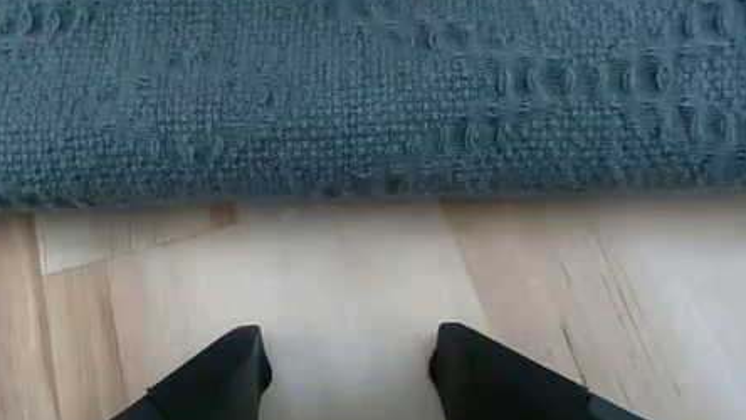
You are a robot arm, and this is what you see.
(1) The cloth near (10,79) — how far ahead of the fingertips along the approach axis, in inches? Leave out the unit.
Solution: 1.4
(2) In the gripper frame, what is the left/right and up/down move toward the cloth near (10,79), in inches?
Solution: left: 3.1 and up: 2.0
